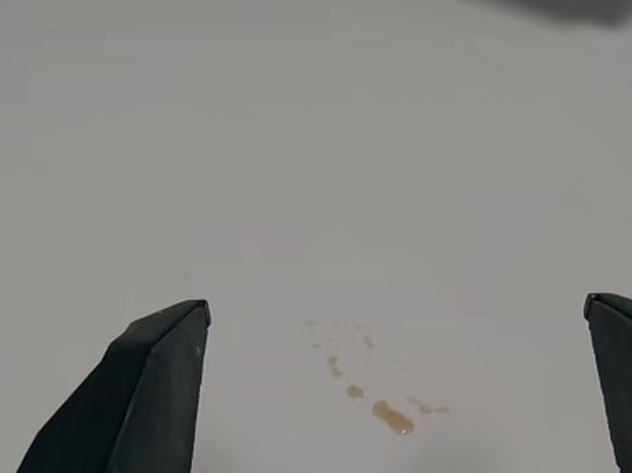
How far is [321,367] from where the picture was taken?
0.711 feet

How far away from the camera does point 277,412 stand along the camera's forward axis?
203 millimetres

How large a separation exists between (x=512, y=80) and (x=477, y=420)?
0.227 m

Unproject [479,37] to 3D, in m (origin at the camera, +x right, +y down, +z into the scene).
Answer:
(0.099, -0.120, 0.403)

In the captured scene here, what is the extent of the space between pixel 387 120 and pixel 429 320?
13.2cm

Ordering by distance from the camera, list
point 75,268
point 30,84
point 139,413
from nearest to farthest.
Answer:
1. point 139,413
2. point 75,268
3. point 30,84

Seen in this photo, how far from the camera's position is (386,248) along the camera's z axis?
0.262m

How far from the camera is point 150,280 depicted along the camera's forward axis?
9.58 inches

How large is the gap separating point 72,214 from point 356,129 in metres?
0.136

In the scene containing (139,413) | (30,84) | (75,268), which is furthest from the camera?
(30,84)

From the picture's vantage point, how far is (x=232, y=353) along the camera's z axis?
0.220 m

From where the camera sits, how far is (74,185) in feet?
0.930

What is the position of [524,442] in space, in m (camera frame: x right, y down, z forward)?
(0.065, 0.064, 0.197)

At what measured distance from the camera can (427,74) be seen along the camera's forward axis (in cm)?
36.9

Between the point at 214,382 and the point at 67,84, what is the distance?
20.3cm

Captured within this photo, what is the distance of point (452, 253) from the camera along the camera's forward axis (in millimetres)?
261

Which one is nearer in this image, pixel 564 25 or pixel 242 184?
pixel 242 184

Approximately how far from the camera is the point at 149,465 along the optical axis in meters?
0.092

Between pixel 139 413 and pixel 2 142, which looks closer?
pixel 139 413

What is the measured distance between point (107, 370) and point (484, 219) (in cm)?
21.0

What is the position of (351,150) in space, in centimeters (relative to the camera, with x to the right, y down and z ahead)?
(1.7, -4.0, 31.1)

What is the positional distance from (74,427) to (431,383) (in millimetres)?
147
